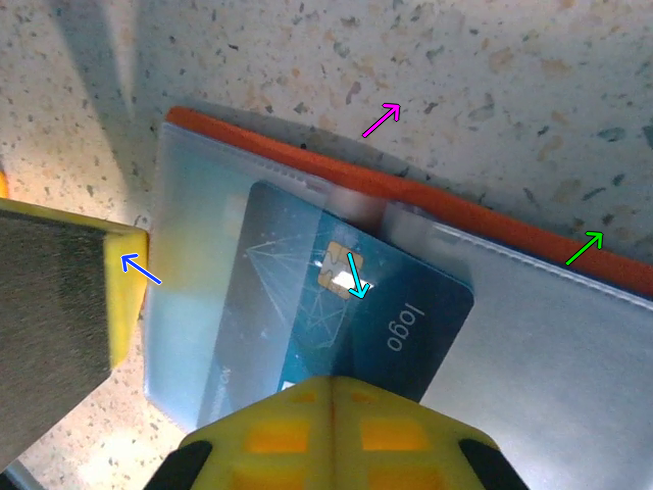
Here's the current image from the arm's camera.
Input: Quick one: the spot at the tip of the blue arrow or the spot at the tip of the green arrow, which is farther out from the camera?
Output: spot at the tip of the blue arrow
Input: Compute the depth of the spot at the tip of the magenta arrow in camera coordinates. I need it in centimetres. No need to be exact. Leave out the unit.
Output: 8
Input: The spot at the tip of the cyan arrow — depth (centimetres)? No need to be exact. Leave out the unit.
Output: 9
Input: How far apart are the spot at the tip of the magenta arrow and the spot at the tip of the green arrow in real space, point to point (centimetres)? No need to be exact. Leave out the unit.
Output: 4
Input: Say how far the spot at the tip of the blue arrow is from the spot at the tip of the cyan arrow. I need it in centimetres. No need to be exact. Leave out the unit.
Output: 6
